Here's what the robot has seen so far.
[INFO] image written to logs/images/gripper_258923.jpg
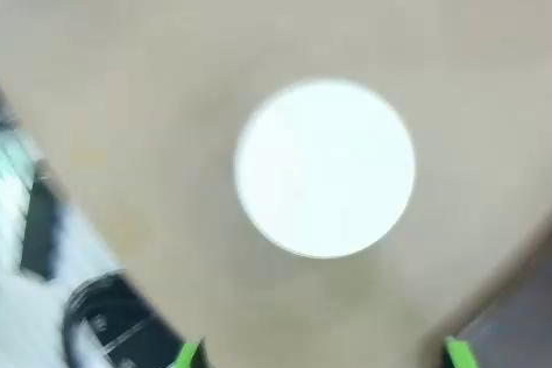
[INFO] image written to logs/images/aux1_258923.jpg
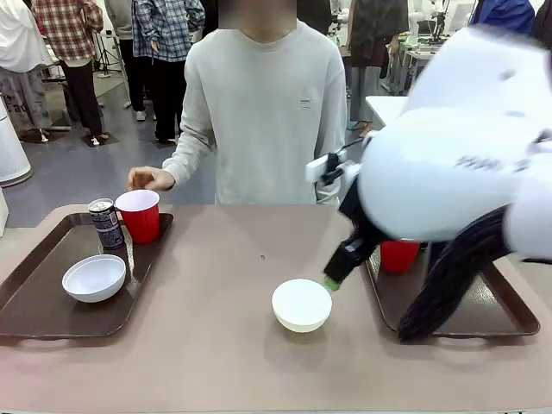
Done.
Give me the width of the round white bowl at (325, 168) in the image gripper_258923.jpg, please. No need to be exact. Approximately 0.12 m.
